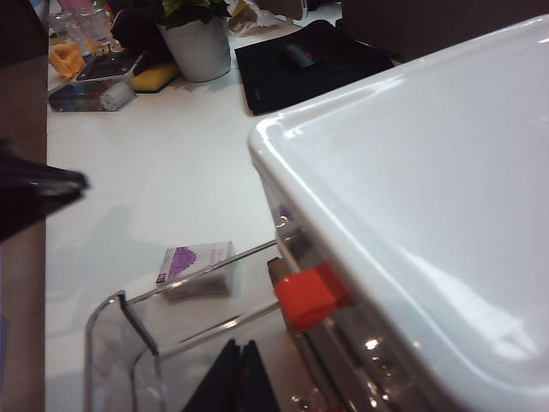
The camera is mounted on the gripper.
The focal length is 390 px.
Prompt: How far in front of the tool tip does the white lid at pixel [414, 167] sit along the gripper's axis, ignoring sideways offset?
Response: I'd say 4.8 cm.

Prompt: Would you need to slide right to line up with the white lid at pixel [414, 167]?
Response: Yes

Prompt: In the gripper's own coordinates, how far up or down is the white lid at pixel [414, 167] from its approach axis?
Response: Move 2.8 cm up.

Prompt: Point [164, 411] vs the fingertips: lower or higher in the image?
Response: Point [164, 411] is lower in the image.

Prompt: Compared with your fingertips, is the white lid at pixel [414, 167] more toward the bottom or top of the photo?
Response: The white lid at pixel [414, 167] is nearer the top of the photo than the fingertips.

